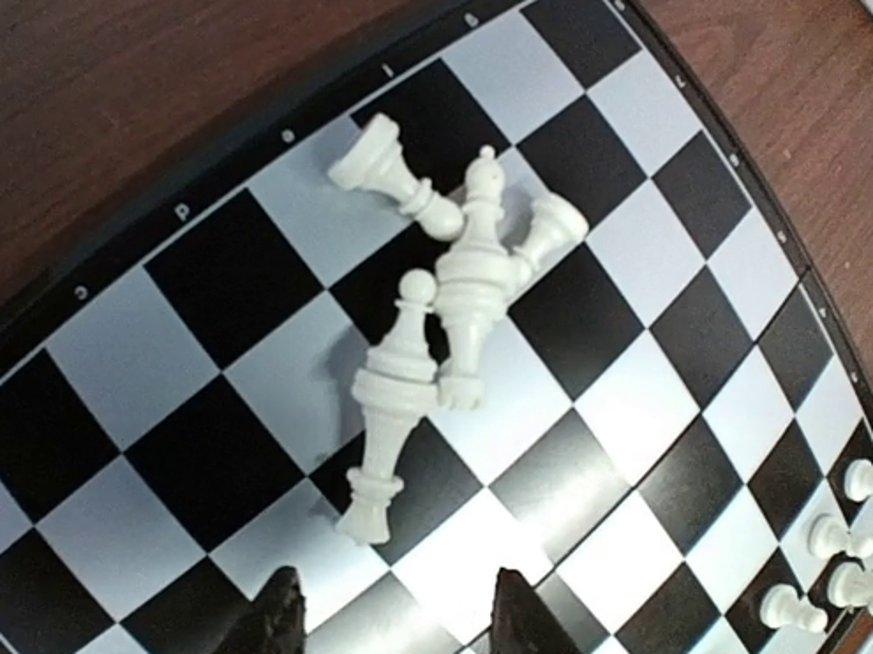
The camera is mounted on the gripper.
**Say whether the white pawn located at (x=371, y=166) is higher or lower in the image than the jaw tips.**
Higher.

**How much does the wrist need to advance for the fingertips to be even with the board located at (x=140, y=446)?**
37 millimetres.

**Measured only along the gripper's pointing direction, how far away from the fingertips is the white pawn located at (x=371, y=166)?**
66 millimetres.

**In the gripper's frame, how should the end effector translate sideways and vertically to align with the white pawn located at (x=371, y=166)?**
Left 7 millimetres; up 58 millimetres.

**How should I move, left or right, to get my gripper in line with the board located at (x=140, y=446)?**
Left.

